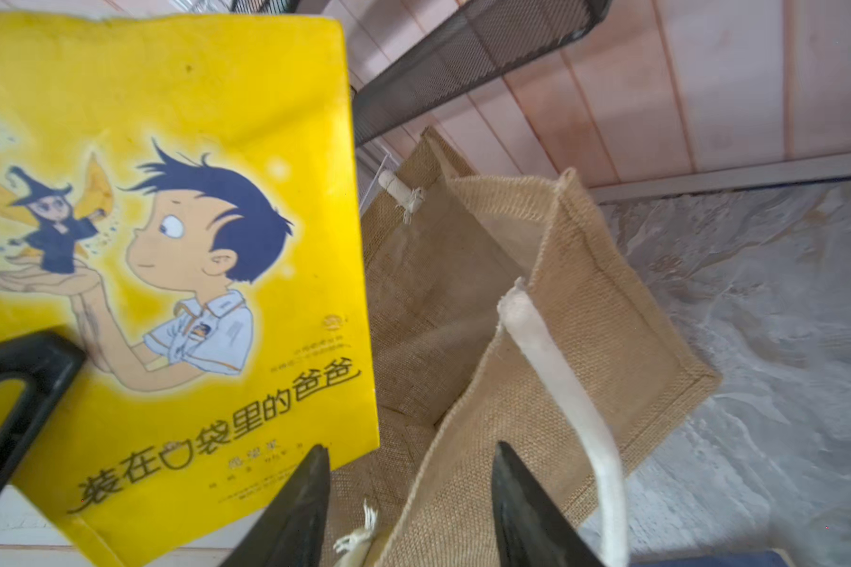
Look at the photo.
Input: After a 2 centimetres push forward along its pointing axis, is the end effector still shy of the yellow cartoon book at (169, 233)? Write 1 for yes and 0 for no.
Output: 1
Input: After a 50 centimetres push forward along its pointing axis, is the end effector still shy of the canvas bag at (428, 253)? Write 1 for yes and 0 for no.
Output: 0
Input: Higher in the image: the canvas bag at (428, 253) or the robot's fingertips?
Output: The canvas bag at (428, 253)
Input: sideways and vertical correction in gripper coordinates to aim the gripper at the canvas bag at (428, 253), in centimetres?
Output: 1.3 centimetres to the right / 3.6 centimetres down
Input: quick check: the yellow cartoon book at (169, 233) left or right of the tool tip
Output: Left
